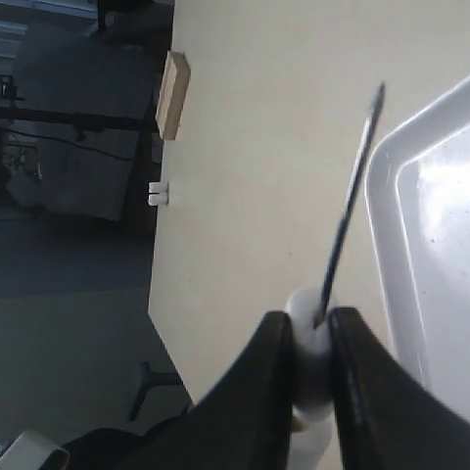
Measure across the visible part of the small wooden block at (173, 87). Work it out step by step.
Physical span ≈ 12.4 cm
Endpoints: (164, 139), (180, 54)
Span in pixels = √((180 − 164)² + (139 − 54)²) = 86 px
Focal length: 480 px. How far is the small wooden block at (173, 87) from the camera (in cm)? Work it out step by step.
Depth = focal length × physical span ÷ span in pixels = 480 × 12.4 ÷ 86 = 69.2 cm
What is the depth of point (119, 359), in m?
1.613
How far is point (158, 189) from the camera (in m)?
0.748
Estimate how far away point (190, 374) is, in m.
0.622
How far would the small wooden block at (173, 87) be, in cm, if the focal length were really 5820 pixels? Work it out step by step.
Depth = focal length × physical span ÷ span in pixels = 5820 × 12.4 ÷ 86 = 839.2 cm
